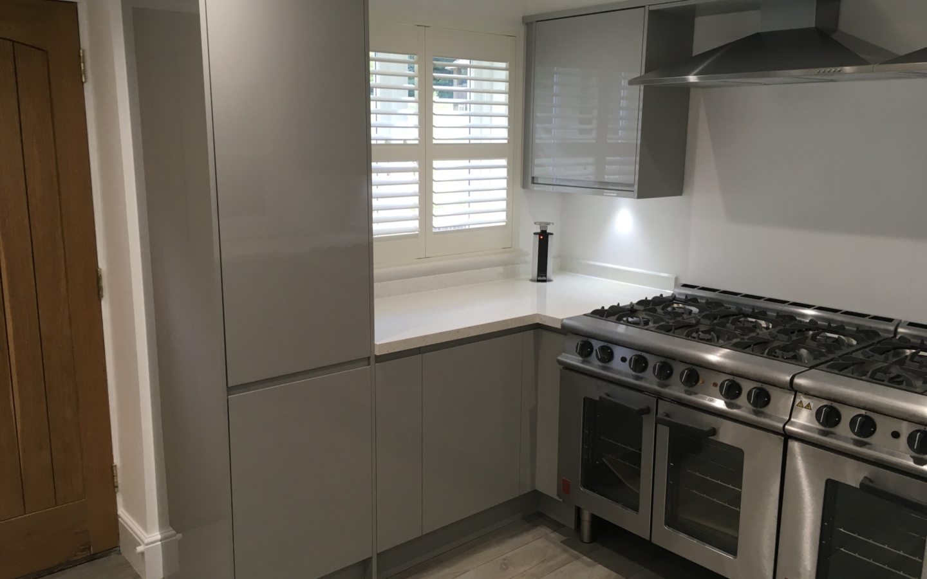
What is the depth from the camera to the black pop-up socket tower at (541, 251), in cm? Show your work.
Edges: (542, 221), (541, 282)
Real span across the line of sight ≈ 30.8 cm
Span in pixels = √((542 − 541)² + (282 − 221)²) = 61 px
Focal length ≈ 740 px
Depth = focal length × real span ÷ span in pixels = 740 × 30.8 ÷ 61 = 373.6 cm
